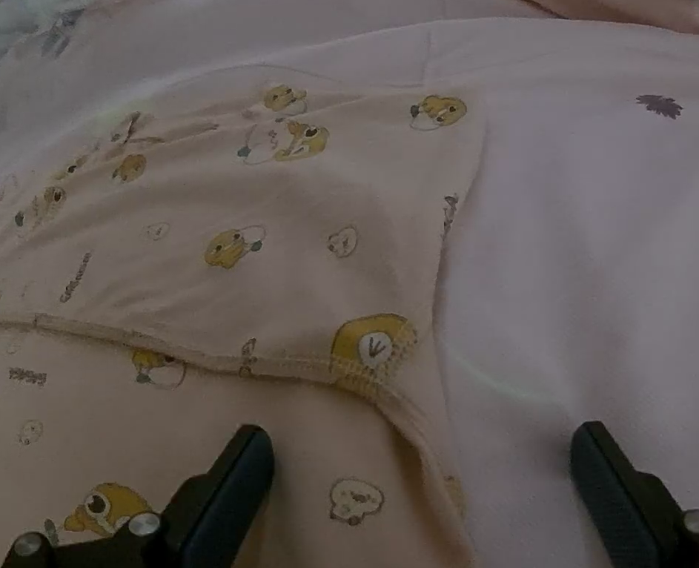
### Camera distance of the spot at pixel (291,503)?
10.8cm

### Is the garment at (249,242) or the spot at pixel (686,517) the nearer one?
the spot at pixel (686,517)

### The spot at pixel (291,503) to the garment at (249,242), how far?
9.9cm

